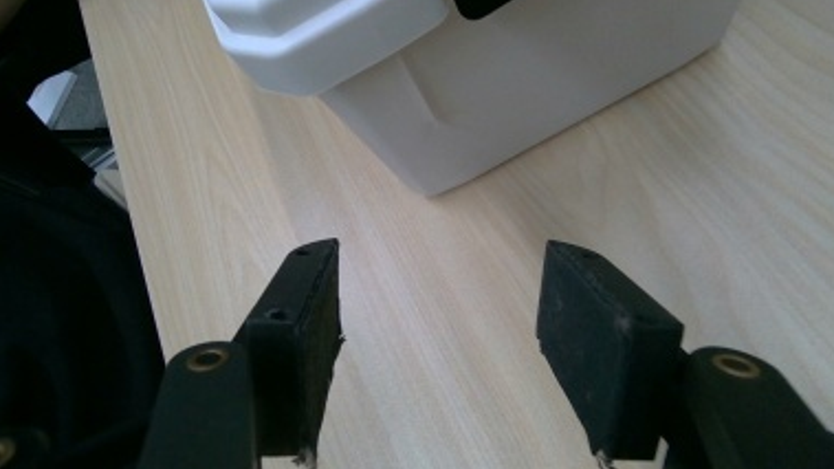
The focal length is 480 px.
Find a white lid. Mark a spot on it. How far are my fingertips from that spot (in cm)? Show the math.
Where the fingertips would meet: pixel (431, 267), depth ~ 11.2 cm
White lid: pixel (306, 27), depth ~ 11.4 cm
Forward = object depth - fingertip depth = 11.4 - 11.2 = 0.2 cm
Right of the fingertips ~ -3.0 cm
Down from the fingertips ~ -5.7 cm
Distance = sqrt(forward**2 + right**2 + down**2) = sqrt(0.2**2 + (-3.0)**2 + (-5.7)**2) = 6.4 cm
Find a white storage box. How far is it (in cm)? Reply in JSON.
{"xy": [450, 89], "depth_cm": 16.0}
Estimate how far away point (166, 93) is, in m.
0.34
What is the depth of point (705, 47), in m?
0.20
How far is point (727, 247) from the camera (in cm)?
18.9
